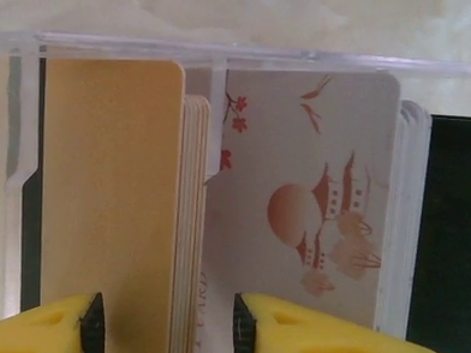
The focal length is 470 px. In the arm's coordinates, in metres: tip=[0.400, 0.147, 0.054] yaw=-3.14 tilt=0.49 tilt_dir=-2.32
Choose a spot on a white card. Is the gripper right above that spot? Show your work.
White card: pixel (311, 193)
Spot straight below the gripper: (170, 316)
Offset right in the image ~ 0.026 m
Offset up in the image ~ 0.024 m
Image right, in the arm's axes = (cos(yaw), sin(yaw)) = (cos(-3.14), sin(-3.14)) = (-1.000, -0.002)
Image up, in the arm's axes = (-sin(yaw), cos(yaw)) = (0.002, -1.000)
Move = offset right * image right + offset up * image up = 0.026 * (-1.000, -0.002) + 0.024 * (0.002, -1.000) = (-0.026, -0.024) m
New position = tip + move = (0.400, 0.147) + (-0.026, -0.024) = (0.374, 0.123) m
Distance to move = sqrt((-0.026)**2 + (-0.024)**2) = 0.035 m
Lined up (within 0.02 m)? 0.035 >= 0.02, so no
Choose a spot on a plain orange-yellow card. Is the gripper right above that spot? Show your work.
Plain orange-yellow card: pixel (113, 193)
Spot straight below the gripper: (170, 316)
Offset right in the image ~ -0.010 m
Offset up in the image ~ 0.025 m
Image right, in the arm's axes = (cos(yaw), sin(yaw)) = (cos(-3.14), sin(-3.14)) = (-1.000, -0.002)
Image up, in the arm's axes = (-sin(yaw), cos(yaw)) = (0.002, -1.000)
Move = offset right * image right + offset up * image up = -0.010 * (-1.000, -0.002) + 0.025 * (0.002, -1.000) = (0.010, -0.025) m
New position = tip + move = (0.400, 0.147) + (0.010, -0.025) = (0.410, 0.122) m
Distance to move = sqrt(0.010**2 + (-0.025)**2) = 0.027 m
Lined up (within 0.02 m)? 0.027 >= 0.02, so no
